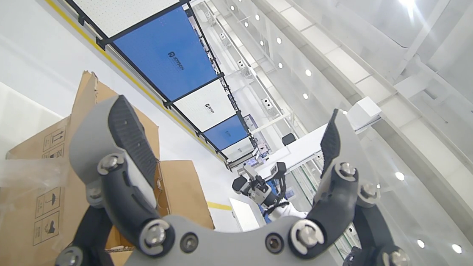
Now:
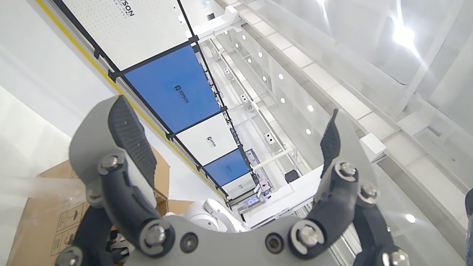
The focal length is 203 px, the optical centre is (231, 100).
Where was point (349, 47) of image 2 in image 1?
[351, 7]
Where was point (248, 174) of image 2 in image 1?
[247, 138]
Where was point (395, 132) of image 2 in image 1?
[391, 95]
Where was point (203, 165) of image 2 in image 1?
[202, 131]
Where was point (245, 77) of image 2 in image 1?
[242, 42]
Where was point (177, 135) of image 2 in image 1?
[175, 103]
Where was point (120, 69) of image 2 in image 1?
[109, 36]
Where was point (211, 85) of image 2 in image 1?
[207, 51]
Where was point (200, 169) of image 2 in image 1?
[199, 135]
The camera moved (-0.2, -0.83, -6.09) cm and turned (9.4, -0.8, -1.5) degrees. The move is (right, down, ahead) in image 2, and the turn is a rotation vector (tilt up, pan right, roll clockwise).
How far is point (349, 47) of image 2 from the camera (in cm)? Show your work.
Match in image 1: (351, 7)
Lens distortion: small
Without the rotation = (351, 7) rotated by (-9.4, 0.8, 1.5) degrees = (350, 47)
Parallax in x = 350 - 349 = 1 px, too small to triangulate
Depth by eye ~ 513.2 cm
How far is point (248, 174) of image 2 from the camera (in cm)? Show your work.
Match in image 1: (247, 138)
Lens distortion: small
Without the rotation = (247, 138) rotated by (-9.4, 0.8, 1.5) degrees = (249, 174)
Parallax in x = 249 - 248 = 1 px, too small to triangulate
Depth by eye ~ 581.1 cm
